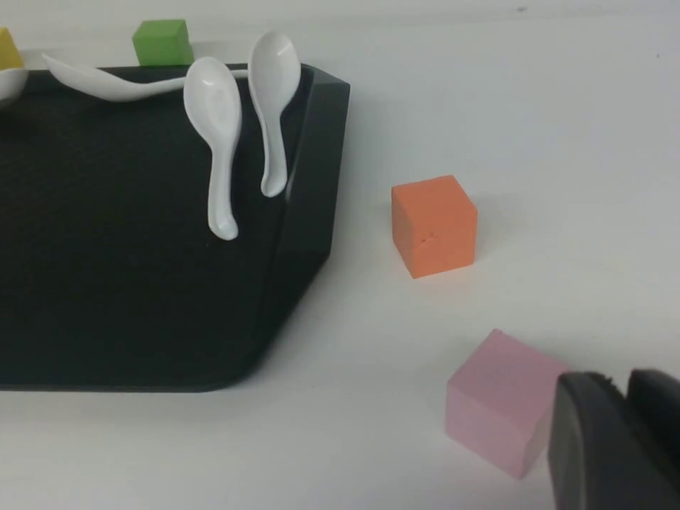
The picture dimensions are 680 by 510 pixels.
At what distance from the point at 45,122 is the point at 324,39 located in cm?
22.4

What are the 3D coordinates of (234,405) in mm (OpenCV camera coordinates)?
(-44, 63, 268)

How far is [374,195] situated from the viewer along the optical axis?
0.368m

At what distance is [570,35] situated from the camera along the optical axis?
50.4cm

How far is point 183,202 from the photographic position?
14.37 inches

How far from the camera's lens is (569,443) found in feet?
0.347

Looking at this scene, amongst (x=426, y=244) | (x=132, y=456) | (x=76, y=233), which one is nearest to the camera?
(x=132, y=456)

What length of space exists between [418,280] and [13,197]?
24.1 cm

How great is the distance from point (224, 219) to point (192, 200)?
0.039m

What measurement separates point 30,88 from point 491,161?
0.329 m

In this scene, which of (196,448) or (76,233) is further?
(76,233)

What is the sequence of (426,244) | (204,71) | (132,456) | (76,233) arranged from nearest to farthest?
(132,456), (426,244), (76,233), (204,71)

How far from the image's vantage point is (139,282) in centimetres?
31.9

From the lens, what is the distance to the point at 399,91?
456 millimetres

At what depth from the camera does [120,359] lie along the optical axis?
0.924ft

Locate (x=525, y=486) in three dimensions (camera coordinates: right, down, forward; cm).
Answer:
(6.8, 8.4, 23.4)

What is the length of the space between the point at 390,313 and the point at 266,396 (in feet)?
0.231

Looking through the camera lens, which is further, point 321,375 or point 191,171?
point 191,171

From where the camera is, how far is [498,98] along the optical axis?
1.444 feet

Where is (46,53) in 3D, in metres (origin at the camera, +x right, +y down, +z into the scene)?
(-0.244, -0.168, 0.538)

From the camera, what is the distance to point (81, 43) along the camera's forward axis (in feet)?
1.794

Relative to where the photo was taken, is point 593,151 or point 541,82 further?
point 541,82

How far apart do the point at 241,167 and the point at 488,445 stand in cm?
22.7
